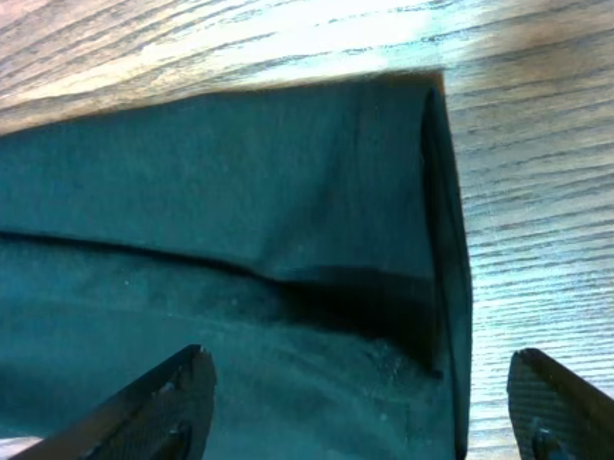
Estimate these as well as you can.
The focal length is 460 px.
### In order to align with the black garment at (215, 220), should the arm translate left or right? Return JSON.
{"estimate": "left"}

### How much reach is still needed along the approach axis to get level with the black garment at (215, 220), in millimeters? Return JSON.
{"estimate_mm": 75}

